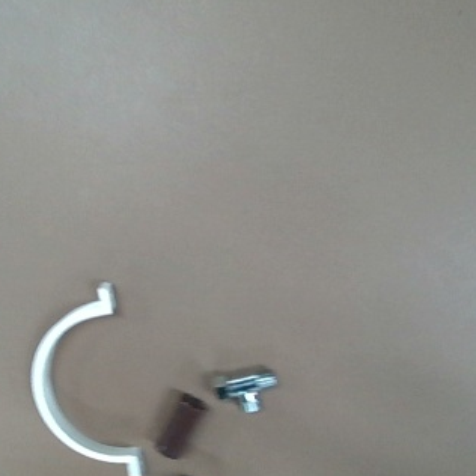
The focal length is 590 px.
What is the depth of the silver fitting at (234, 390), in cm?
57.8
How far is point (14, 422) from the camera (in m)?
0.62
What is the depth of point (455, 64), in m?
0.52
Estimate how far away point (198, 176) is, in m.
0.56
